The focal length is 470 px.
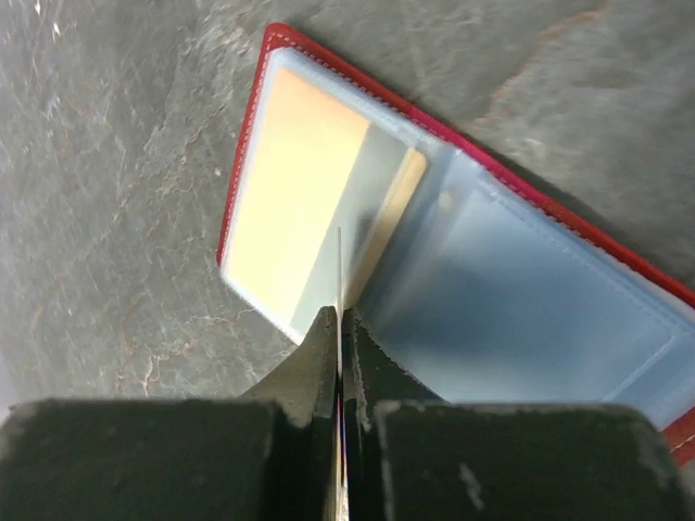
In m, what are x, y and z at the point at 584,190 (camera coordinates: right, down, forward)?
(0.054, -0.016, 0.106)

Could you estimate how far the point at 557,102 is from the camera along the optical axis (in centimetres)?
10.6

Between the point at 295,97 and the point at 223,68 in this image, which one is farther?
the point at 223,68

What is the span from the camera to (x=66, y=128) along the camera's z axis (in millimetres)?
291

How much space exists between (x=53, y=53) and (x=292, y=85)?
218 millimetres

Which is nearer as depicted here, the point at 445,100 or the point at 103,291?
the point at 445,100

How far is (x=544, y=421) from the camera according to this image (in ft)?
0.109

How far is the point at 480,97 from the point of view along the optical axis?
0.116 m

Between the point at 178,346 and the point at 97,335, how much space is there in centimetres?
12.9

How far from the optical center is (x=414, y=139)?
123mm

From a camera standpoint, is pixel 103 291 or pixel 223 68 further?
pixel 103 291

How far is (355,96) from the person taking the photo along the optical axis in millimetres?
132

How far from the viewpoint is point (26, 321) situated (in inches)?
19.44

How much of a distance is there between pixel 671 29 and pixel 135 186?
9.37 inches

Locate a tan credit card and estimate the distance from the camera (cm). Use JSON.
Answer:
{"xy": [306, 207], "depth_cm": 15.2}

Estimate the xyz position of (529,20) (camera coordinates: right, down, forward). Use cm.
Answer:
(4.1, -5.4, 10.5)

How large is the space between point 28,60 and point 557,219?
34.3 cm

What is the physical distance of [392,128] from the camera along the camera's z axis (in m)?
0.125
